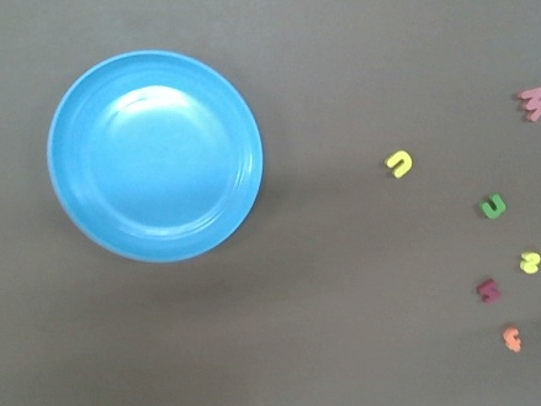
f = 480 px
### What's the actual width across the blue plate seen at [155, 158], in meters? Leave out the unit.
0.196

